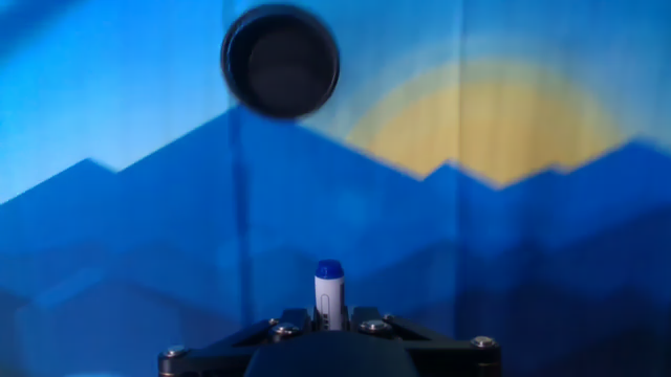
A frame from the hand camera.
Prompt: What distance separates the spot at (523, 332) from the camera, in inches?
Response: 19.6 inches

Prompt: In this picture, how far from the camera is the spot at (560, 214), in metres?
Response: 0.478 metres

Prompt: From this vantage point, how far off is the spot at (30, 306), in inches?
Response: 19.0 inches

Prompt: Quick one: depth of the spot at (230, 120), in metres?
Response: 0.455 metres

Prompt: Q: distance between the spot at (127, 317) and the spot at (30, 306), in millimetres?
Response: 98 millimetres

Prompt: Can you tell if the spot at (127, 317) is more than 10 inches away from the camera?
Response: yep

